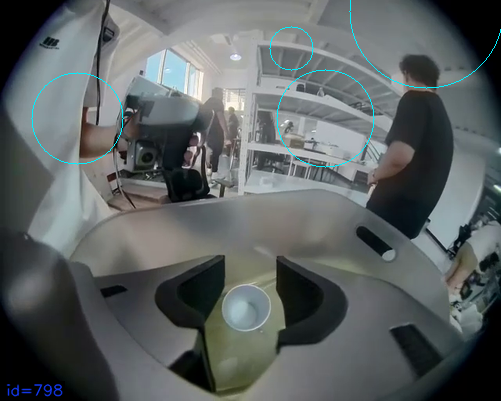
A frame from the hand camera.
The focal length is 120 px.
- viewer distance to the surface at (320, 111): 90.7 centimetres
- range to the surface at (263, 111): 121.6 centimetres
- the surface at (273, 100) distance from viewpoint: 83.6 centimetres
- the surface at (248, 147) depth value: 86.3 centimetres
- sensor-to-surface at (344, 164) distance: 82.6 centimetres
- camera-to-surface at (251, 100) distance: 71.5 centimetres
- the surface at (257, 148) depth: 87.5 centimetres
